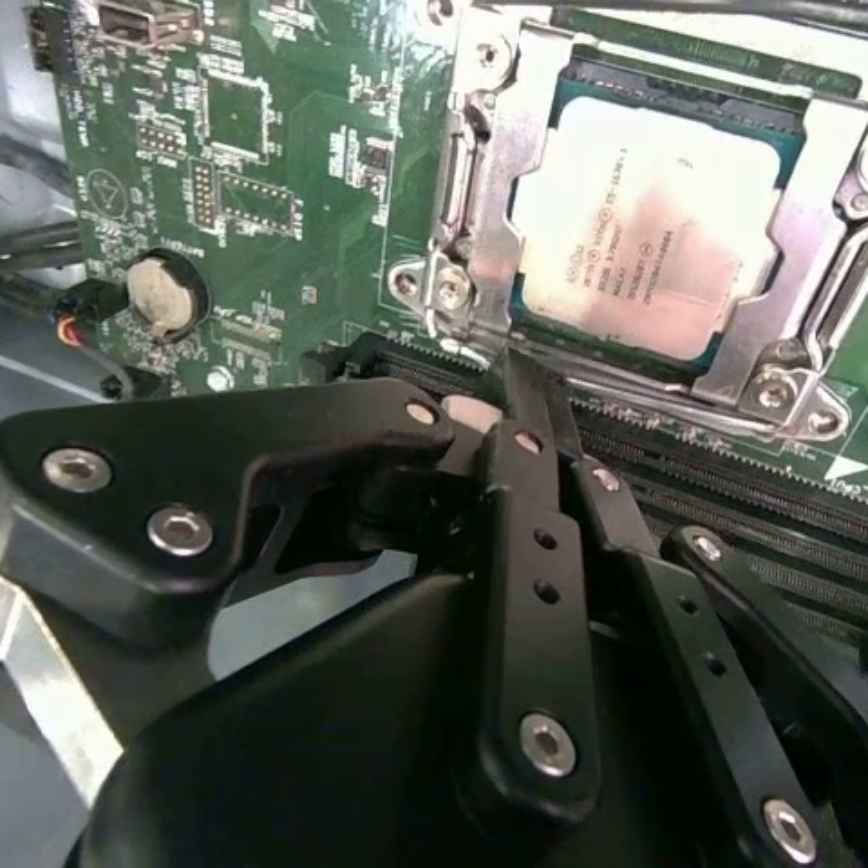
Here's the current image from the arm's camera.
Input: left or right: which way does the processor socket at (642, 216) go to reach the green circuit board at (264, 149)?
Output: left
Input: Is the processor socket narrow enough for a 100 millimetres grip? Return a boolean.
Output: true
